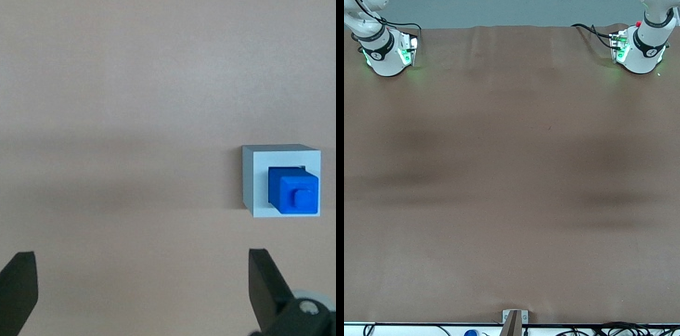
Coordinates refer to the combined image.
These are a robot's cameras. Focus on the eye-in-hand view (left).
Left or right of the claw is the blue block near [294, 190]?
right

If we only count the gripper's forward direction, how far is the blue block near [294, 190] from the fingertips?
26.3cm

